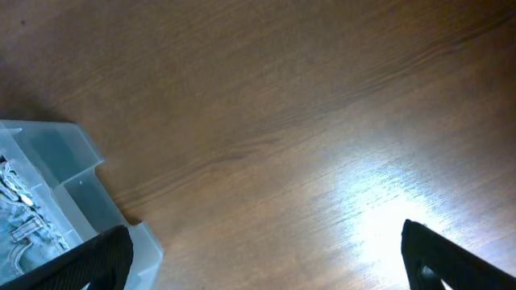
What left/right and up/down correction puts the jeans at (33, 242) dead ahead of the jaws (m)?

left 0.241, then down 0.142

tcp to the jeans at (33, 242) along the approach axis, how far
In m, please.

0.136

